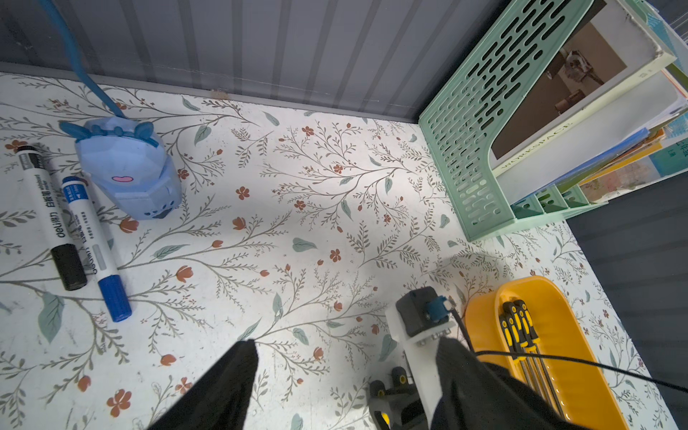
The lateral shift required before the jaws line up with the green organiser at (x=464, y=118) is 7.9 inches to the right.
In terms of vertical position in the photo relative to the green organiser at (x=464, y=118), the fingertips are further down.
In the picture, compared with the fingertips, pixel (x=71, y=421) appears lower.
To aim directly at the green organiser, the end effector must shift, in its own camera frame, up.
